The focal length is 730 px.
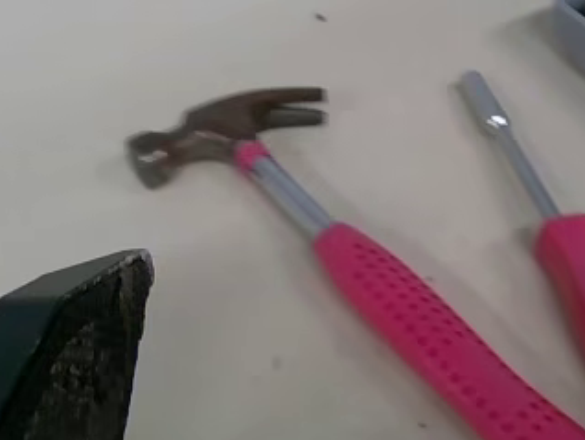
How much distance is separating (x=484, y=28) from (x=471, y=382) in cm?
17.3

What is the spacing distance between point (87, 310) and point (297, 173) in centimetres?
17.1

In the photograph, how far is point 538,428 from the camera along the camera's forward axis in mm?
169

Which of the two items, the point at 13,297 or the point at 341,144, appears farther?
the point at 341,144

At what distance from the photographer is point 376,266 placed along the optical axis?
207 mm

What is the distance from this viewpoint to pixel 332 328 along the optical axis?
0.673ft

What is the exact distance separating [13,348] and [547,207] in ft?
0.62

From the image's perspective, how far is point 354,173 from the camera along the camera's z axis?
0.25m

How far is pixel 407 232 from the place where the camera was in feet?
0.75

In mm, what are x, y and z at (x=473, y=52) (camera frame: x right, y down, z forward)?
(73, -67, 288)

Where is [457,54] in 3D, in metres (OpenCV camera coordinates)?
(0.067, -0.066, 0.288)

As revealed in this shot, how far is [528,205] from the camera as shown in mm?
231

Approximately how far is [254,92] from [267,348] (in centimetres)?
10.4

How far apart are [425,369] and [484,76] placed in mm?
136

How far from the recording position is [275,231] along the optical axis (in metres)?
0.23

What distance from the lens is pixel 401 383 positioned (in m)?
0.19

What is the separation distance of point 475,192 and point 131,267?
0.16m

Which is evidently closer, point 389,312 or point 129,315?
point 129,315

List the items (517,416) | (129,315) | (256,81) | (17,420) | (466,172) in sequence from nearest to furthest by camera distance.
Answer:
(17,420) → (129,315) → (517,416) → (466,172) → (256,81)

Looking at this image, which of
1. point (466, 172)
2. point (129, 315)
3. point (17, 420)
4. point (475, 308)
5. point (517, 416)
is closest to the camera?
point (17, 420)

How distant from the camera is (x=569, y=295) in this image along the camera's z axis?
0.653 feet

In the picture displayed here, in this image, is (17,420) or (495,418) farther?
(495,418)

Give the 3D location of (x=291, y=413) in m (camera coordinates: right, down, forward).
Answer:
(0.000, 0.049, 0.188)
